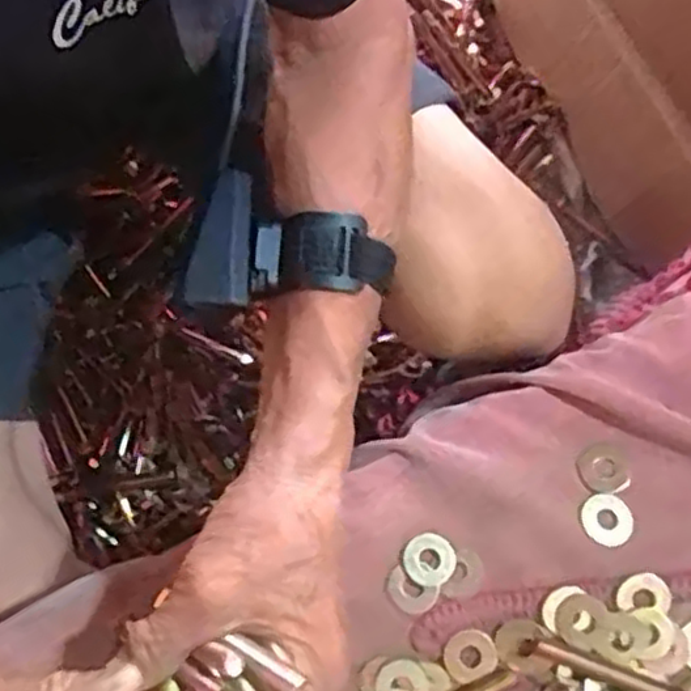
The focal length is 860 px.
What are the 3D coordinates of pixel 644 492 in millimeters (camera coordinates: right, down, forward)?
(145, 72, 425)

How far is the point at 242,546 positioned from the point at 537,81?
2.260 feet

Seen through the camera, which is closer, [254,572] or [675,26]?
[254,572]

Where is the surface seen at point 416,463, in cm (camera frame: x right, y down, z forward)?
(3.5, 5.9, 42.9)

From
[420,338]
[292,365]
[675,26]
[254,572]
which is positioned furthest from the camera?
[675,26]

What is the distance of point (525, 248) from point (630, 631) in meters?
0.187

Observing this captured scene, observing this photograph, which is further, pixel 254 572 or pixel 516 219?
pixel 516 219

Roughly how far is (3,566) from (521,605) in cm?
29.8

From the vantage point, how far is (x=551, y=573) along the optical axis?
417mm

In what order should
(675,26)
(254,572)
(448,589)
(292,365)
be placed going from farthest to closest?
(675,26), (448,589), (292,365), (254,572)

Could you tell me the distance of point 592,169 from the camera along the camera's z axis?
87.6cm

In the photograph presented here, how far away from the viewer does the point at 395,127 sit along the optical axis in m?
0.400

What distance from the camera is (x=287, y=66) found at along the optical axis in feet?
1.333

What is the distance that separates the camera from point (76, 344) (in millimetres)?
726

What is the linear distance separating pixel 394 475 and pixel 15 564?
9.61 inches

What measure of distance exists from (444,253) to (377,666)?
20.1 cm

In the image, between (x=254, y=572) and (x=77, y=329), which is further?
(x=77, y=329)

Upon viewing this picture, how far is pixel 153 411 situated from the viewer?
71.0cm

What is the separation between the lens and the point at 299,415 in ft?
1.223

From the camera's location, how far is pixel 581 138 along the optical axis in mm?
862

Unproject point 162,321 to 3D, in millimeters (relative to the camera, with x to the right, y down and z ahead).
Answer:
(-155, -21, 726)

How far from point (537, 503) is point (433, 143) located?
18.9cm

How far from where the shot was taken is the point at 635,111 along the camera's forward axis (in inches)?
30.66
